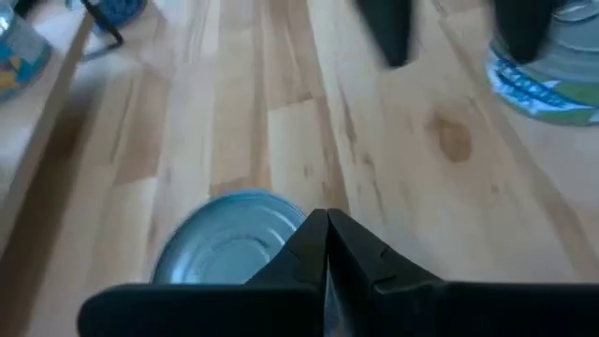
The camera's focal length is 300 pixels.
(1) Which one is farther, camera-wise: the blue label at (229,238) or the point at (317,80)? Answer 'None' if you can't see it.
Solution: The point at (317,80)
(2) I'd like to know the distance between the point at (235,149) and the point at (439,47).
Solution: 155mm
